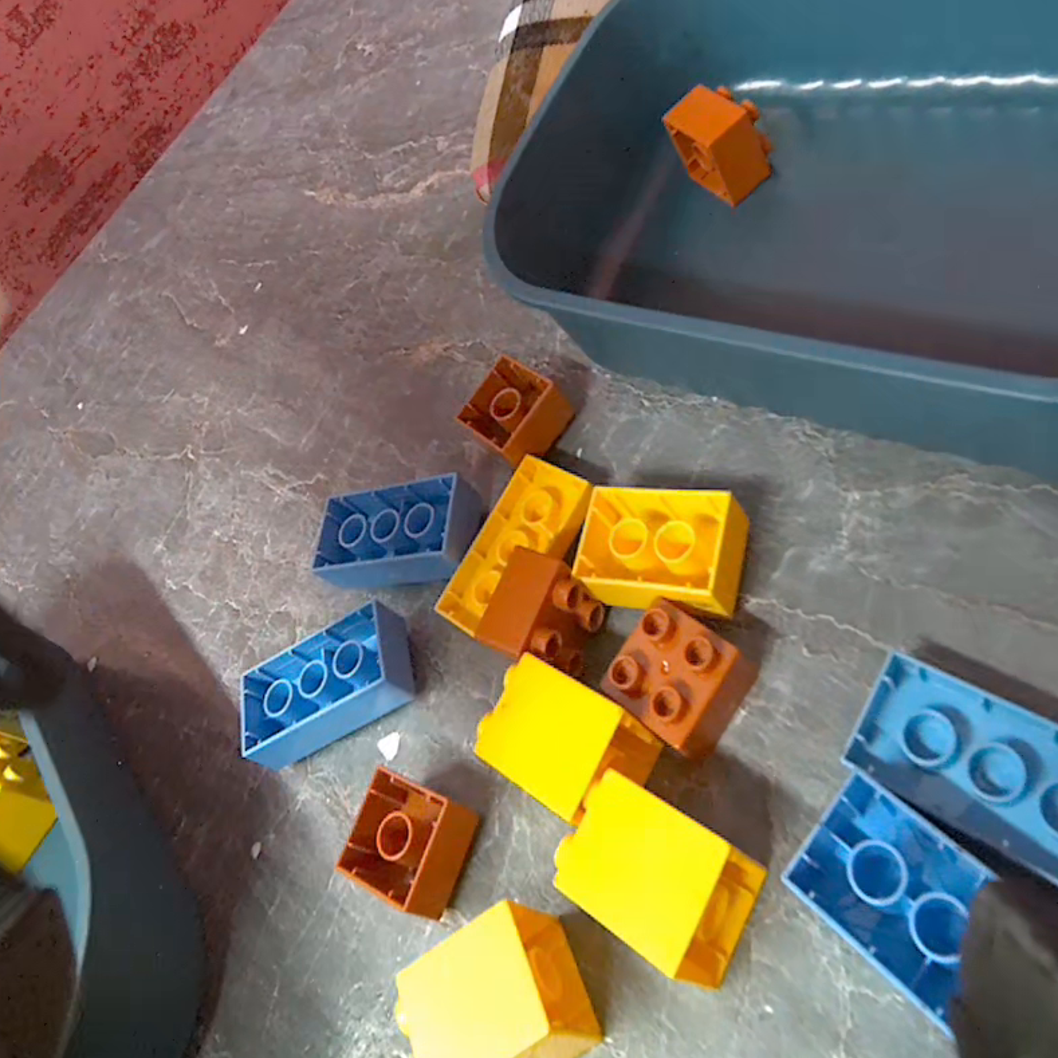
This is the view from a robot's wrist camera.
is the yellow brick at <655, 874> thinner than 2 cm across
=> Nope.
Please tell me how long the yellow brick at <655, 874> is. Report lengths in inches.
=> 1.9 in.
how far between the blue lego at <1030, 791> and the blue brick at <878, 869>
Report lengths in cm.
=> 3.9 cm.
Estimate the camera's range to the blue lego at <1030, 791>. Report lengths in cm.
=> 21.3 cm.
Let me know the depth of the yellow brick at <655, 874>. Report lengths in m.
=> 0.225 m.
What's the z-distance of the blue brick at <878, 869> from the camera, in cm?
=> 21.6 cm.
